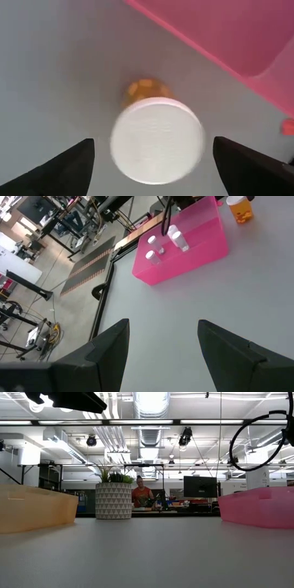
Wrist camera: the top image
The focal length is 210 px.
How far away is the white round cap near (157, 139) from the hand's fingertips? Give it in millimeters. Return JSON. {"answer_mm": 18}
